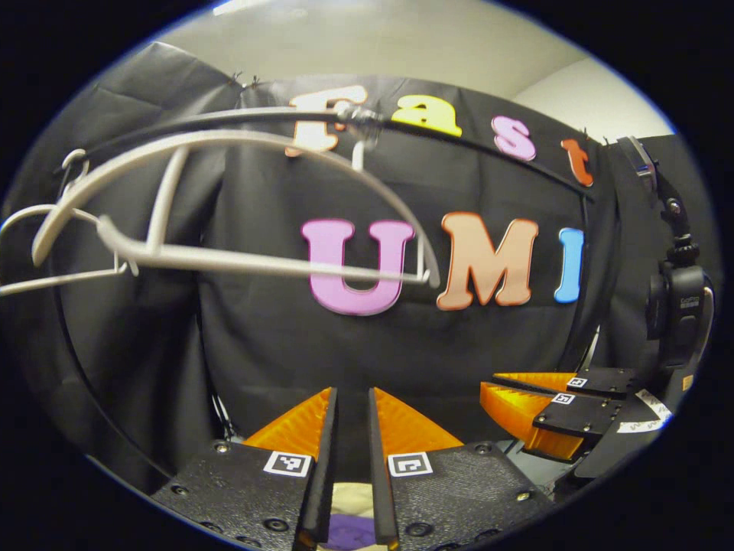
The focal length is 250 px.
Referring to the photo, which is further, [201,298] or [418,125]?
[201,298]

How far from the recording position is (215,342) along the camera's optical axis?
2.103 feet

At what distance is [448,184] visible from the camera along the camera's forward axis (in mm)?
612

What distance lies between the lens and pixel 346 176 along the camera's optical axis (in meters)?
0.64

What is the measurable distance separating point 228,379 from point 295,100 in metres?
1.12

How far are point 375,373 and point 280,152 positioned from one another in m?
0.82

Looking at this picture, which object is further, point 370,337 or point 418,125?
point 370,337

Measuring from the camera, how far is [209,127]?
0.15 metres

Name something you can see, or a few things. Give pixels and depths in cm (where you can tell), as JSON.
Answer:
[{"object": "jointed mount", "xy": [678, 305]}, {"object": "bare white hanger", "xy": [266, 264]}, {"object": "black rail", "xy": [479, 145], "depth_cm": 22.7}]

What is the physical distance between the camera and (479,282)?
62.0cm

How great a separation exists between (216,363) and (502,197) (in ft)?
3.49

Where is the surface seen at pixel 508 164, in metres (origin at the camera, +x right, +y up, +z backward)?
(0.459, 0.405, -0.613)

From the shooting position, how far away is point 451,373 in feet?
2.21

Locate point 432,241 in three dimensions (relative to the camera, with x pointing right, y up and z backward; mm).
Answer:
(170, 100, -613)

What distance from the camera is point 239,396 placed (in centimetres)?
64.7

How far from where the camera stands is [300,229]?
65.8 centimetres

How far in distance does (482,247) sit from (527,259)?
0.549 ft

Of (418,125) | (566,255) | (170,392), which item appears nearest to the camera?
(418,125)
